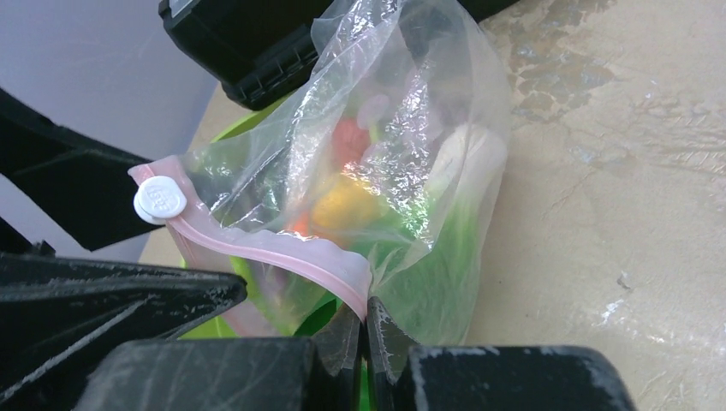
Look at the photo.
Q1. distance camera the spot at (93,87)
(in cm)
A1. 56.0 cm

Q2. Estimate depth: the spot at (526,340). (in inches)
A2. 12.2 in

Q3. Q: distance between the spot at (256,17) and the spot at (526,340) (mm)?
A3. 387 mm

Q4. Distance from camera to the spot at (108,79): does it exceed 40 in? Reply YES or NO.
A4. NO

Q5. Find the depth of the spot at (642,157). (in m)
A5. 0.305 m

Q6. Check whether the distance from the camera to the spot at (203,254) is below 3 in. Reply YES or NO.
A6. NO

